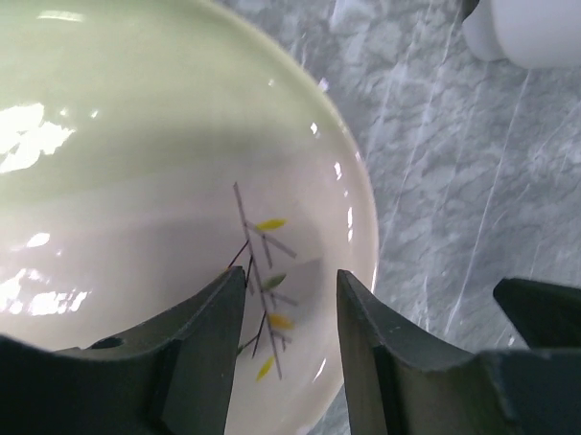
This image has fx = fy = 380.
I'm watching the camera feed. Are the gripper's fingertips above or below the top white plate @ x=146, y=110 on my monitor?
below
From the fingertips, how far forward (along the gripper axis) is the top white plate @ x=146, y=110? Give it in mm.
about 36 mm
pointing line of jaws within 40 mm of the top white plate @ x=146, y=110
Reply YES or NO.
NO
